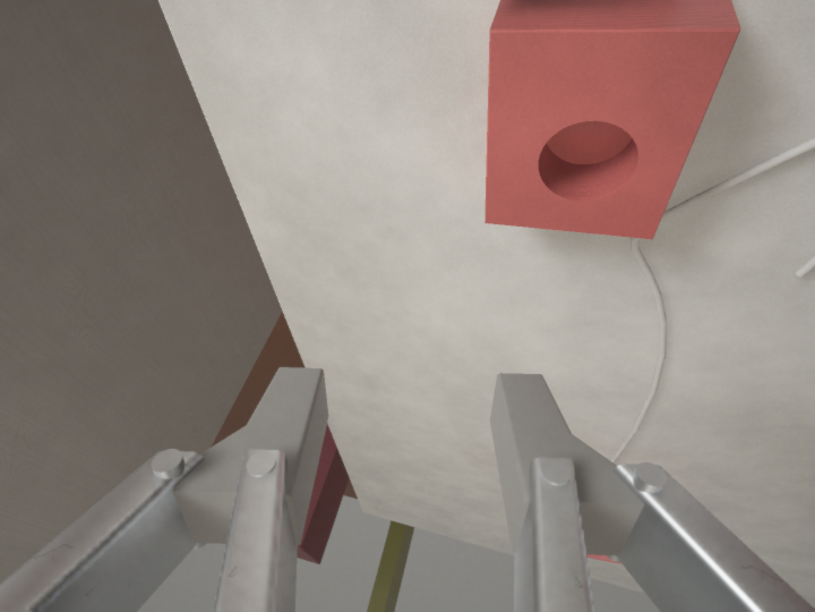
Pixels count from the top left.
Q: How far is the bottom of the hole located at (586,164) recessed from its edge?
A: ~22 mm
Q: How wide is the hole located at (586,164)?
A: ~32 mm
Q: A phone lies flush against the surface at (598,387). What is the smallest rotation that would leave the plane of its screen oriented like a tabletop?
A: ~0 degrees
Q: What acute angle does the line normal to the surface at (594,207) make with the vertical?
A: ~0 degrees
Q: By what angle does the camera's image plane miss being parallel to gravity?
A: ~35 degrees
